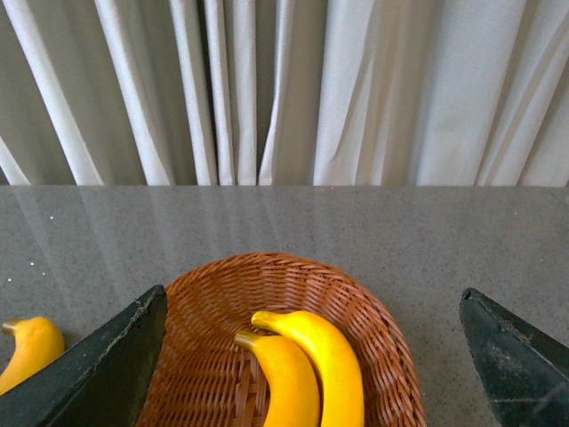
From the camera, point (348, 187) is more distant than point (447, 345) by 11.6 inches.
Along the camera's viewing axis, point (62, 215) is 23.1 inches out.
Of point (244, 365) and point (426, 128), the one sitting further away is point (426, 128).
